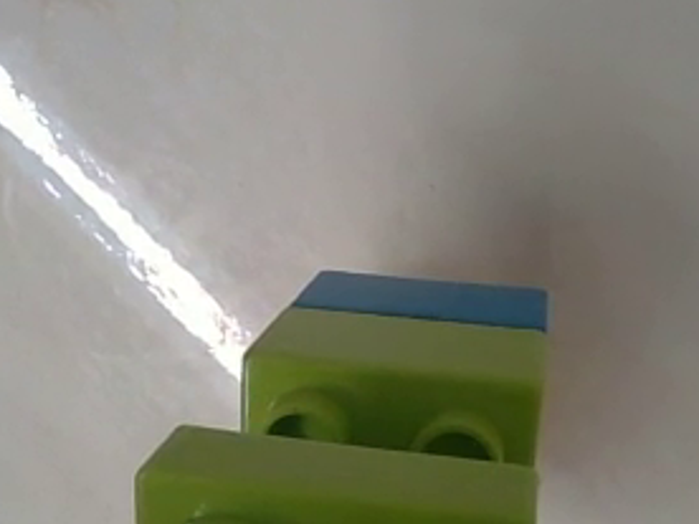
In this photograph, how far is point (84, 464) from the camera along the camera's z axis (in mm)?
201

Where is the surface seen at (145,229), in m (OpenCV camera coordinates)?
(-0.038, -0.006, 0.186)

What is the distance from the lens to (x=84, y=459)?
201 mm

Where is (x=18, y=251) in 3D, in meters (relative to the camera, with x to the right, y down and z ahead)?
(-0.064, -0.002, 0.192)

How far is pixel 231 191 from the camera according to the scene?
0.181 m

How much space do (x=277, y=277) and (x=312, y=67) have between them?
0.124 feet

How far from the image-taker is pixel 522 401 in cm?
10.2

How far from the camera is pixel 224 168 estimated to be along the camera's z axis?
0.592 feet

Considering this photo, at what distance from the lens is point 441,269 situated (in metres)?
0.177

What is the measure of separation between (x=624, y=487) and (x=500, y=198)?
5.8cm

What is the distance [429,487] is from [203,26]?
11.7 cm

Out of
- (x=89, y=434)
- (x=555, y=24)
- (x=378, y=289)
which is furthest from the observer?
(x=89, y=434)

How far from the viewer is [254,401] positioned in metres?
0.107

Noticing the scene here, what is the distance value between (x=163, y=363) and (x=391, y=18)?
7.7 cm

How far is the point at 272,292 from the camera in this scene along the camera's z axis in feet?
0.604

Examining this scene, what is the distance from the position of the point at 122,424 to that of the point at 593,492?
3.64 inches

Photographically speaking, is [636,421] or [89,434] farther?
[89,434]

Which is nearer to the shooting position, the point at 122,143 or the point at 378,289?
the point at 378,289

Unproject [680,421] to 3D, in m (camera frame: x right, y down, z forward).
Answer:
(0.058, 0.028, 0.175)

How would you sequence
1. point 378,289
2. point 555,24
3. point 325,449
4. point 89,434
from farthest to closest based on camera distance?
point 89,434, point 555,24, point 378,289, point 325,449

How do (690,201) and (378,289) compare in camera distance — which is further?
(690,201)

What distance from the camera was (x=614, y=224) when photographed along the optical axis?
16.9 cm

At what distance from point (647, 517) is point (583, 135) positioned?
70mm
